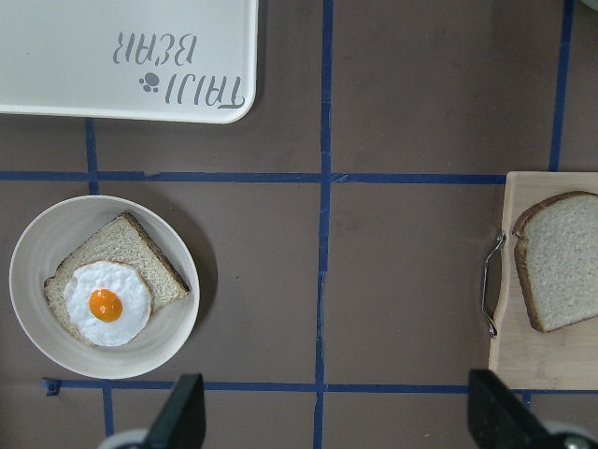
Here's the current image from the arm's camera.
Which one is more in the foreground, the surface at (486, 200) or the surface at (192, 380)?
[A] the surface at (192, 380)
[B] the surface at (486, 200)
Answer: A
How far away does the plate at (38, 243) sit from the point where this was shot?
[A] 92.1 cm
[B] 10.9 cm
[C] 22.1 cm
[D] 45.2 cm
Answer: D
Is it the surface at (335, 424) or the surface at (499, 400) that's closer to the camera?
[A] the surface at (499, 400)
[B] the surface at (335, 424)
Answer: A
How much distance separates the camera from the surface at (8, 121)?
[A] 27.9 cm
[B] 10.9 cm
[C] 17.5 cm
[D] 44.6 cm
Answer: D
What is the distance between the camera and the surface at (480, 290)?
[A] 47.3 cm
[B] 78.7 cm
[C] 28.4 cm
Answer: A
depth from camera for the surface at (217, 214)
[A] 77.7 cm
[B] 130.9 cm
[C] 46.1 cm
[D] 220.6 cm
Answer: C
